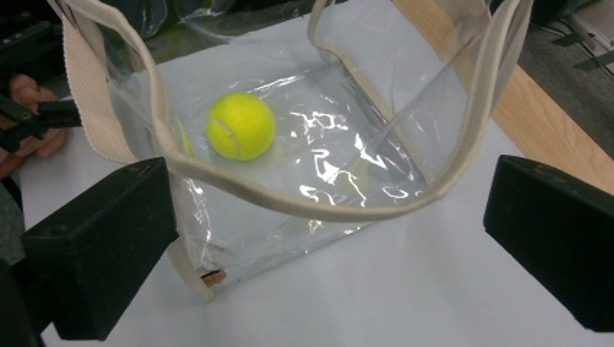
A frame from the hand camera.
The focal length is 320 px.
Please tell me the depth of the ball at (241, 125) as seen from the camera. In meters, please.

Approximately 0.297 m.

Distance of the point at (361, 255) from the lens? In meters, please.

Approximately 0.298 m.

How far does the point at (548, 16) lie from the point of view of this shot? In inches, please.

Approximately 52.5 in.

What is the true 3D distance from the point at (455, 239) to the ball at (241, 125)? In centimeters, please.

Approximately 23.2 cm.

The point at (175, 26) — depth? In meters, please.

Approximately 0.427 m.

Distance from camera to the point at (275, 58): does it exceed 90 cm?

No.

